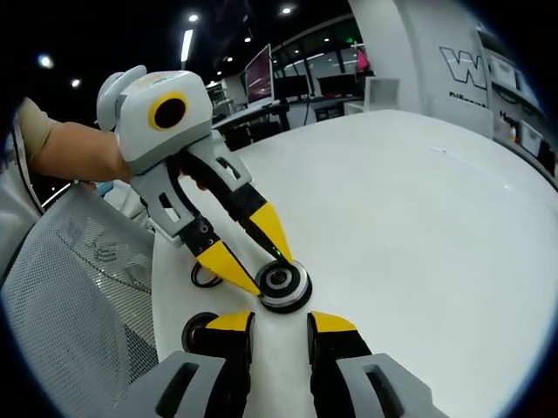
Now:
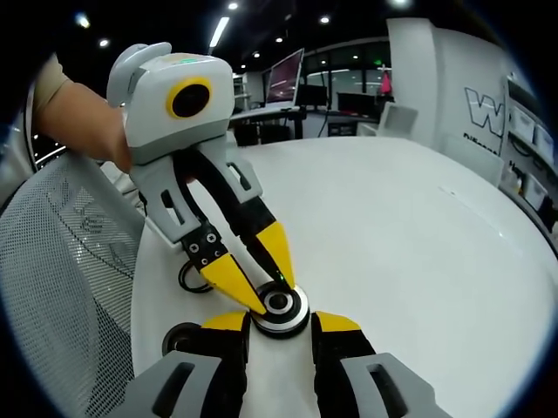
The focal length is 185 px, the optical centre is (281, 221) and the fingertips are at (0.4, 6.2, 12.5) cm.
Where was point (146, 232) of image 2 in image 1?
[156, 240]
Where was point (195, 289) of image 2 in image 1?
[207, 284]
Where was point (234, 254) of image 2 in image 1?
[229, 240]
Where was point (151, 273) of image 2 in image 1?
[166, 278]
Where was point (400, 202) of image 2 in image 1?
[391, 169]
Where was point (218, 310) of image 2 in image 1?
[229, 300]
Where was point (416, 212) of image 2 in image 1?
[408, 175]
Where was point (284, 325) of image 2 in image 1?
[285, 298]
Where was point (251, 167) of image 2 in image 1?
[239, 158]
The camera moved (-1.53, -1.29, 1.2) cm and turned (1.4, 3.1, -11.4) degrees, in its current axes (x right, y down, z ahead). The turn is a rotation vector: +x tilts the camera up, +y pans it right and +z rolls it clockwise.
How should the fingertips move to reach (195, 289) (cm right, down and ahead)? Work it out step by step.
Match in image 1: (207, 284)
Lens distortion: too large to triangulate
Depth by eye: about 14.6 cm
Right of the camera: about -7.7 cm
Down from the camera: about 6.2 cm
Offset = (right, down, depth) - fingertips = (-7.7, 6.2, 14.6) - (0.4, 6.2, 12.5) = (-8.1, 0.0, 2.1) cm
Between the fingers? no
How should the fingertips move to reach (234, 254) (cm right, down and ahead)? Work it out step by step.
Match in image 1: (229, 240)
Lens distortion: too large to triangulate
Depth by eye: about 18.3 cm
Right of the camera = (x - centre x) * depth / focal length = (234 - 281) * 18.3 / 185 = -4.6 cm
Down from the camera = (y - centre y) * depth / focal length = (254 - 221) * 18.3 / 185 = 3.3 cm
Offset = (right, down, depth) - fingertips = (-4.6, 3.3, 18.3) - (0.4, 6.2, 12.5) = (-5.0, -2.9, 5.8) cm
Between the fingers? no
